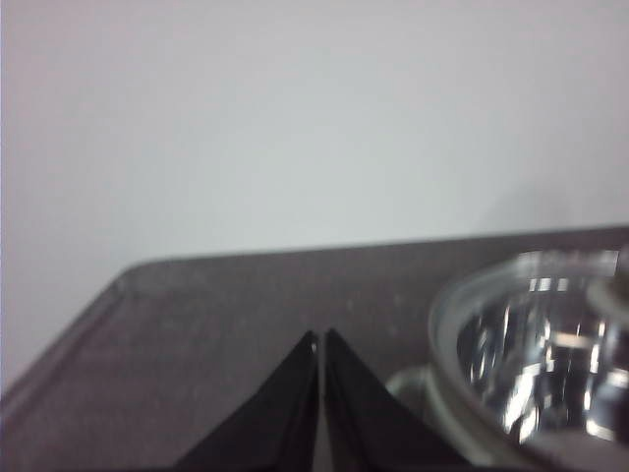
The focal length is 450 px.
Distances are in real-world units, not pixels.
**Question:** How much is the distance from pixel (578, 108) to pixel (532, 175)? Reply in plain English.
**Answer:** About 4.8 in, straight-line.

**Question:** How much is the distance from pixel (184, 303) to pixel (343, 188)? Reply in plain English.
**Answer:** About 12.4 in, straight-line.

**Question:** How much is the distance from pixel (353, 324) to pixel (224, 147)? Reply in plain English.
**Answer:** About 14.2 in, straight-line.

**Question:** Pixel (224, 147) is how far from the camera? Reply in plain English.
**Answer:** It's 28.4 in away.

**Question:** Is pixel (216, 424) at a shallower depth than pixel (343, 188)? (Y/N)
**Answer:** Y

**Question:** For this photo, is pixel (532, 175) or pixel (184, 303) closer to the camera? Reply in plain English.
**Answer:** Pixel (184, 303) is the nearer one.

